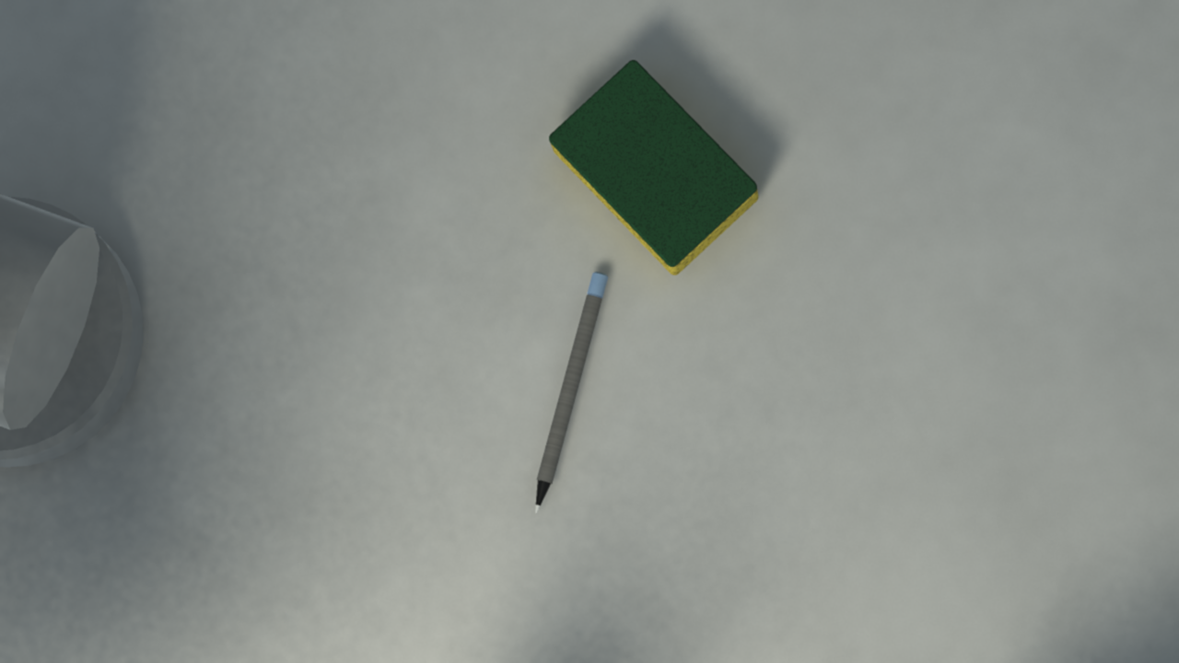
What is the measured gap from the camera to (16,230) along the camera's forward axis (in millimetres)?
1613

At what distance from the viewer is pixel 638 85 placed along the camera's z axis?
69.04 inches

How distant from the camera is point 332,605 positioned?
1.748m

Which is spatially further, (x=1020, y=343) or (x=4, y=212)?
(x=1020, y=343)

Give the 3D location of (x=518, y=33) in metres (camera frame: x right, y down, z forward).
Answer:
(-0.037, -0.156, 1.793)

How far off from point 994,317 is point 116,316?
1.472 feet

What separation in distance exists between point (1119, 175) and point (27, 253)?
0.558 m

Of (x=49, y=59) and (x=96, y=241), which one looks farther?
(x=49, y=59)

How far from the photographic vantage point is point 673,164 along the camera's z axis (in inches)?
68.69

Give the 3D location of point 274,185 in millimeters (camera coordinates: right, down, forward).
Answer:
(-165, -76, 1789)

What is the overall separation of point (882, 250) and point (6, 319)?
455mm

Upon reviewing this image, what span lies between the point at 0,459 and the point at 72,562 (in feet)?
0.218

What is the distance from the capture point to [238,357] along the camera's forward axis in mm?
1775

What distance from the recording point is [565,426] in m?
1.748

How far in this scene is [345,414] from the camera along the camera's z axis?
69.49 inches

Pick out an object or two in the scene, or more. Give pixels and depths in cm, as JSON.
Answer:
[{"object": "sponge", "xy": [654, 167], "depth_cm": 174.5}]

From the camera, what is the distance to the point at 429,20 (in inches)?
70.80
